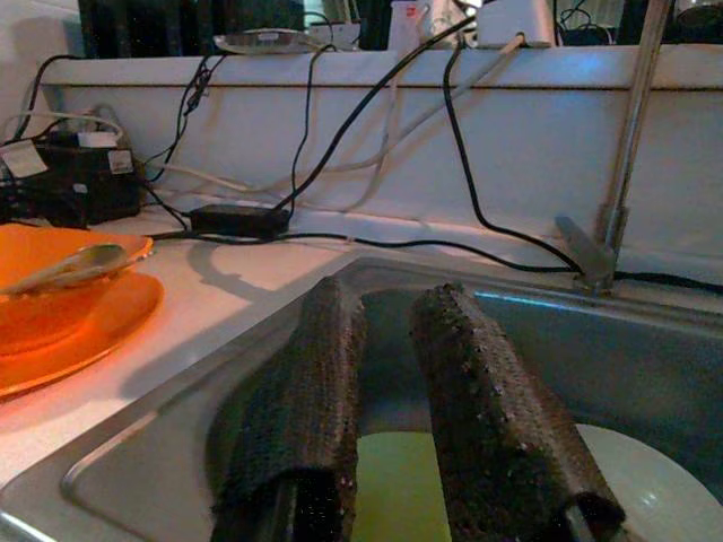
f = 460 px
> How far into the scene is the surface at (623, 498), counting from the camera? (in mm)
385mm
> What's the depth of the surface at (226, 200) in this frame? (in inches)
25.9in
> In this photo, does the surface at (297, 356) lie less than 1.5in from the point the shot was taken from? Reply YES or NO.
NO
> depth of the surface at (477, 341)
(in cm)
7.4cm
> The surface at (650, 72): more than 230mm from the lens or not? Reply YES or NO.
YES
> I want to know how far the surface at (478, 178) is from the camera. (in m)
0.504m
